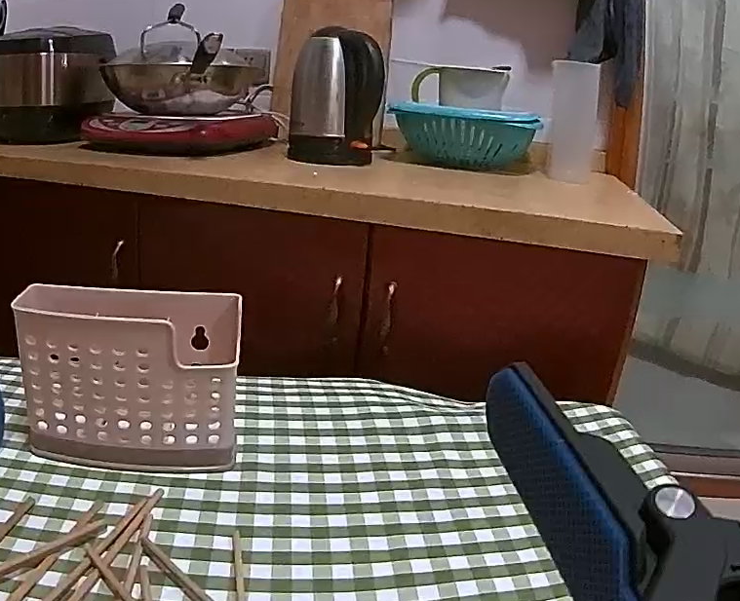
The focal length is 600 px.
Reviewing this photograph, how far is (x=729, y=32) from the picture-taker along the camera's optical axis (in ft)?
4.166

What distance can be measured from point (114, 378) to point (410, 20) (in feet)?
3.484

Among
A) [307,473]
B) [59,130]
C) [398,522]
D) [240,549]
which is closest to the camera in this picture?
[240,549]

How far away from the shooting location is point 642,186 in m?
1.388

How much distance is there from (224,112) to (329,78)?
0.237 metres

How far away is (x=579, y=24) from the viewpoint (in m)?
1.100

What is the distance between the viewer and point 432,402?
0.667 metres

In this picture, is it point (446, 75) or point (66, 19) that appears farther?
point (66, 19)

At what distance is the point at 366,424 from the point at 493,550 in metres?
0.206

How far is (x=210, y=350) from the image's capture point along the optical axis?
1.661ft

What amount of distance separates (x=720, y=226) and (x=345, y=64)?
1.139 meters

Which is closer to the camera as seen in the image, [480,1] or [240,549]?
[240,549]

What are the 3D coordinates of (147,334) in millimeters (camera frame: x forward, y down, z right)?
(435, 29, -168)

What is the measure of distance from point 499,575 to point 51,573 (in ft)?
1.051

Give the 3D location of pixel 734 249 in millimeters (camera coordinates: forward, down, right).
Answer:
(1435, -93, 1022)

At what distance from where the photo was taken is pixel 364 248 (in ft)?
2.634

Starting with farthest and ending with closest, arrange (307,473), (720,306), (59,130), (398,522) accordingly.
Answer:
(720,306), (59,130), (307,473), (398,522)

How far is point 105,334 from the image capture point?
0.429 m

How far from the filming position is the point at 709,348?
152.5 cm

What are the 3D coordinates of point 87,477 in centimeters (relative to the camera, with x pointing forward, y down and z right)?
(45.6, 16.0, -23.1)

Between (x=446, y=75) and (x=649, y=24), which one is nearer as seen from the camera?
(x=446, y=75)

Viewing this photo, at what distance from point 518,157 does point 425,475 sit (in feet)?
2.299

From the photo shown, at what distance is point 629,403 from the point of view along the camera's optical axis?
5.346 feet
